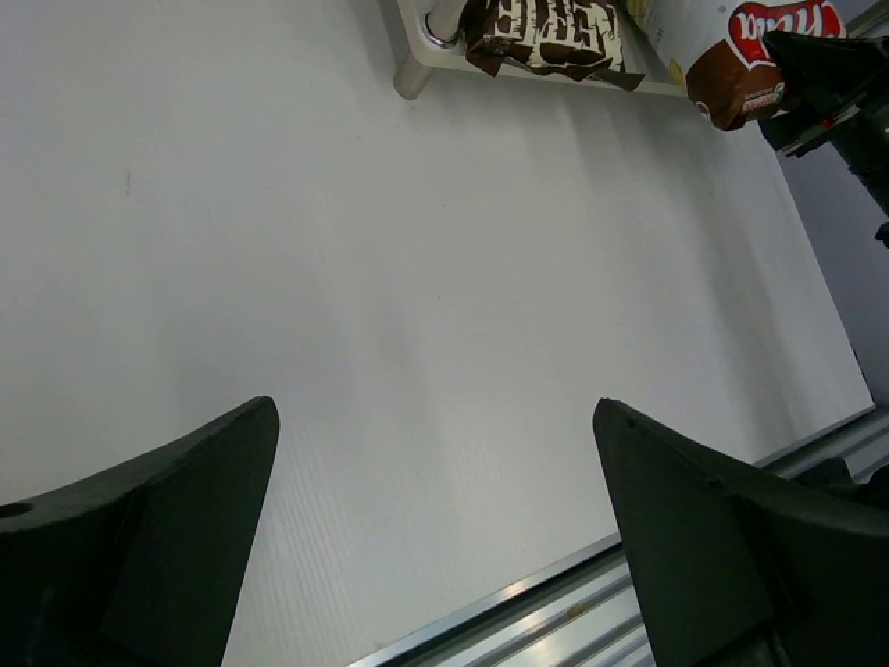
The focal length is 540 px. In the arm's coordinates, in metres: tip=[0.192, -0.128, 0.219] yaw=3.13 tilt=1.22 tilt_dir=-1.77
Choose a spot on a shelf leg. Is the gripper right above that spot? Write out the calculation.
Shelf leg: pixel (411, 75)
Going straight down, the gripper lands at: (282, 462)
Error right in the image ≈ 0.065 m
Error up in the image ≈ 0.304 m
Image right, in the arm's axes = (cos(yaw), sin(yaw)) = (cos(3.13), sin(3.13)) = (-1.000, 0.012)
Image up, in the arm's axes = (-sin(yaw), cos(yaw)) = (-0.012, -1.000)
Move = error right × image right + error up × image up = 0.065 × (-1.000, 0.012) + 0.304 × (-0.012, -1.000) = (-0.069, -0.303) m
Target = tip + move = (0.192, -0.128) + (-0.069, -0.303) = (0.123, -0.431) m
Distance to move = √((-0.069)² + (-0.303)²) = 0.311 m
Lined up (within 0.02 m)? 0.311 ≥ 0.02, so no
